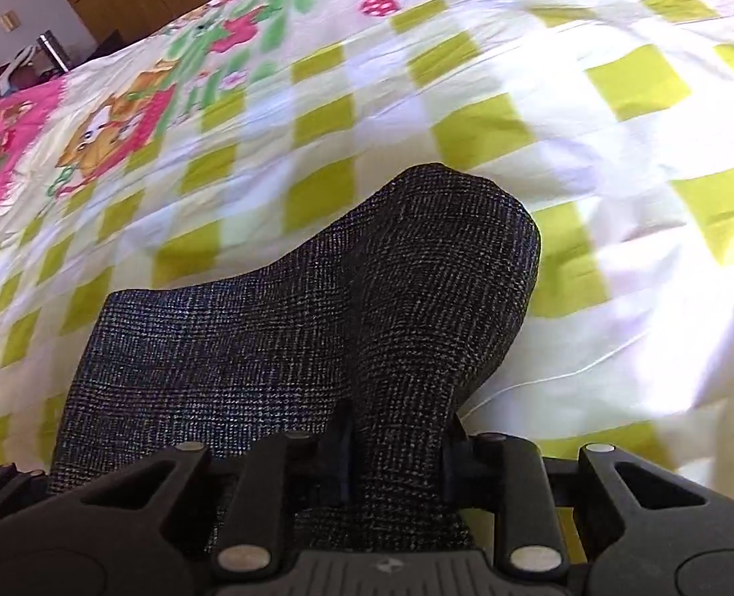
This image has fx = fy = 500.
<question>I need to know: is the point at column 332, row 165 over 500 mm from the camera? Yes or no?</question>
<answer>No.</answer>
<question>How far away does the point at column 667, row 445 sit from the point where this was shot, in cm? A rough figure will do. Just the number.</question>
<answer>16</answer>
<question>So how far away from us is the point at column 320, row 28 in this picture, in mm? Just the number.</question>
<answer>525</answer>
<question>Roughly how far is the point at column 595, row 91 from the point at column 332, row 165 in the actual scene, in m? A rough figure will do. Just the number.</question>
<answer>0.18</answer>
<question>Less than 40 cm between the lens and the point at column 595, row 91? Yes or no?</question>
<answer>Yes.</answer>
